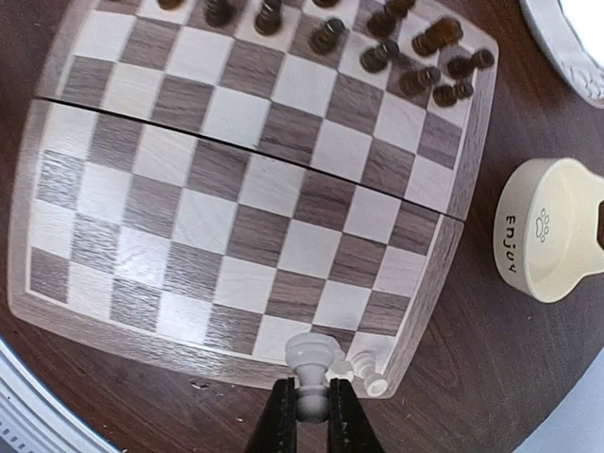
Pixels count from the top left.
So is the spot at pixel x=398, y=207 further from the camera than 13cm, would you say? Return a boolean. true
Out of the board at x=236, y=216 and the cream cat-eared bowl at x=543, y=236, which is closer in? the board
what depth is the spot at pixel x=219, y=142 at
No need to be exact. 16cm
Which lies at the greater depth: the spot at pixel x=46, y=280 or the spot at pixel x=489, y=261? the spot at pixel x=489, y=261
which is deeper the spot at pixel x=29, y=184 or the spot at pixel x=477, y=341 the spot at pixel x=477, y=341
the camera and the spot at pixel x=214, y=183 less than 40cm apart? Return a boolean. true
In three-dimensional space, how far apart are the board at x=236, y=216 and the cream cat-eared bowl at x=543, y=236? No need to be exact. 27cm
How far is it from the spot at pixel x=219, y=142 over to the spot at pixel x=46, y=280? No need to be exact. 14cm
